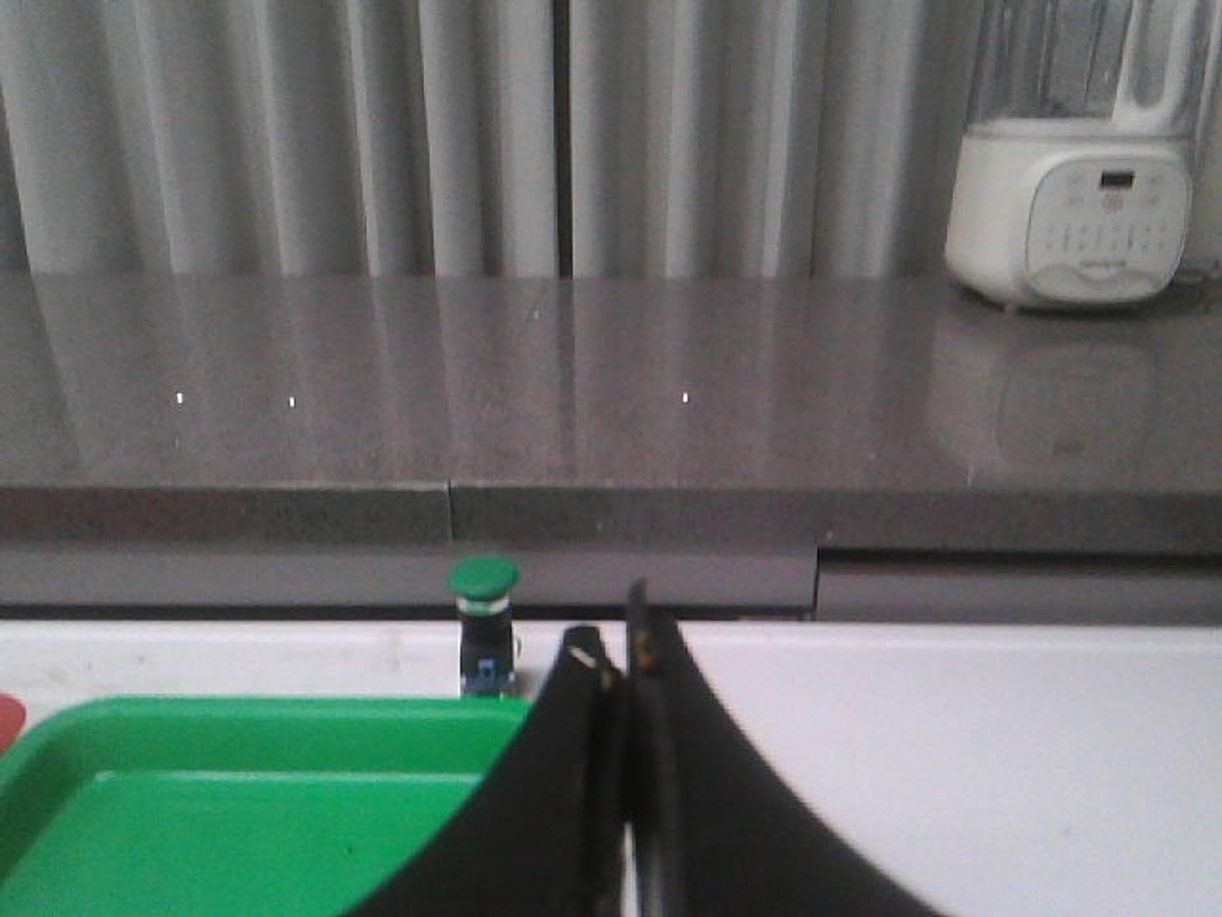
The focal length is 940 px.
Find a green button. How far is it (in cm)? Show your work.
Position in the image: (482, 577)
Endpoints: (449, 578), (518, 578)
Apparent span = 518 - 449 = 69 px
Actual span ≈ 3.7 cm
Distance = focal length * actual span / apparent span = 940 * 3.7 / 69 = 50.4 cm
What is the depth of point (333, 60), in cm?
110.4
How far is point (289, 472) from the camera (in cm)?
58.3
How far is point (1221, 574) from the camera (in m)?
0.584
